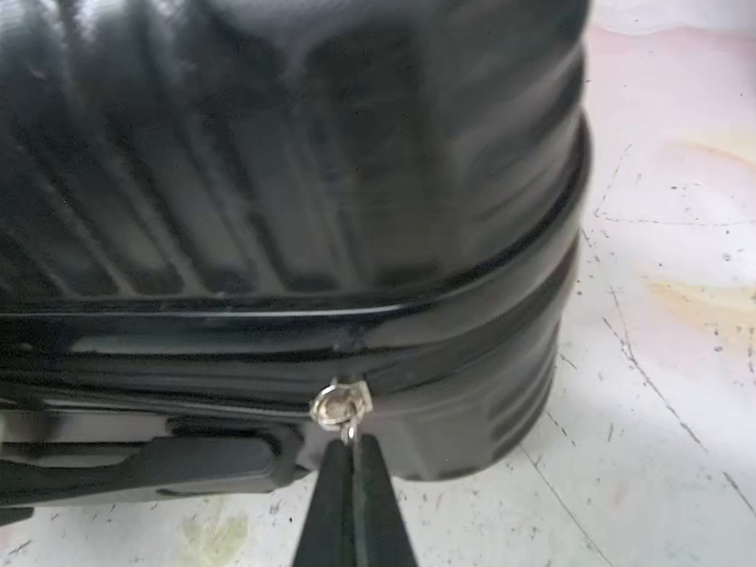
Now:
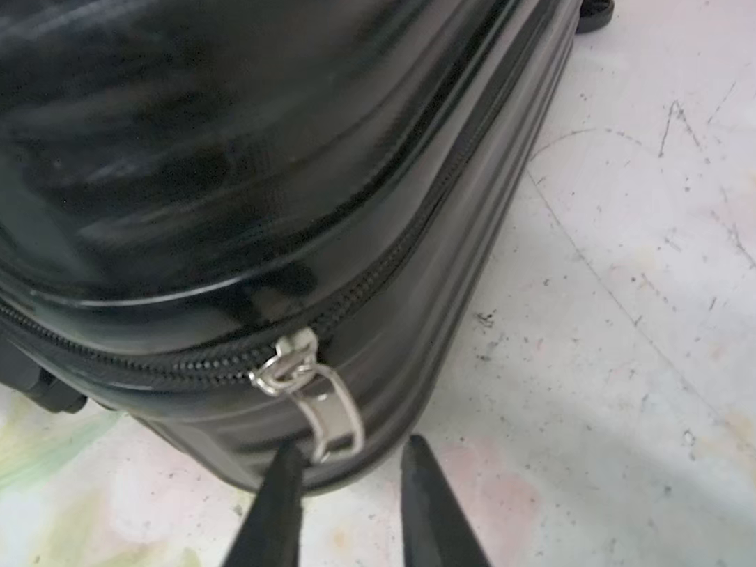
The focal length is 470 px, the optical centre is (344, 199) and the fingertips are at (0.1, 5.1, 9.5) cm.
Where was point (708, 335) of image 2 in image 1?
[608, 474]
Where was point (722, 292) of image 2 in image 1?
[619, 417]
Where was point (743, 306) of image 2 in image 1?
[640, 434]
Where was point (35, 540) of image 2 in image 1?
out of view
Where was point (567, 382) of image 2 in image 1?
[468, 550]
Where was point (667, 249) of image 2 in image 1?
[563, 367]
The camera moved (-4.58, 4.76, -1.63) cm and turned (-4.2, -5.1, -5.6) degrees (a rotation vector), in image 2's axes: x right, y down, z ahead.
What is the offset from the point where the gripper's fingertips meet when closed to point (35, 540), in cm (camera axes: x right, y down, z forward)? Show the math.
Same point in image 1: out of view, so can't triangulate
Depth ≈ 22.6 cm
Right of the camera ≈ -14.9 cm
Down from the camera ≈ 15.4 cm
Offset = (right, down, depth) - fingertips = (-14.9, 15.4, 22.6) - (0.1, 5.1, 9.5) = (-15.0, 10.3, 13.1) cm
If I closed now, would that point be between the fingertips? no
